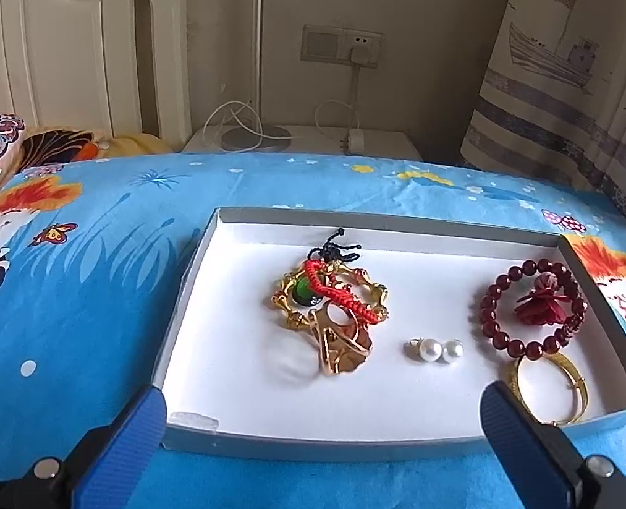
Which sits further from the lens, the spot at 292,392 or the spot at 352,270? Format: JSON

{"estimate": "spot at 352,270"}

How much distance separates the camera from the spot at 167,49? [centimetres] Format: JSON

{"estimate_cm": 69.7}

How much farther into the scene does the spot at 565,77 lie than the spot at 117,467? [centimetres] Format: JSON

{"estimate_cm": 41.6}

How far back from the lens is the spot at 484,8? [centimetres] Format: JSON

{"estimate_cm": 69.0}

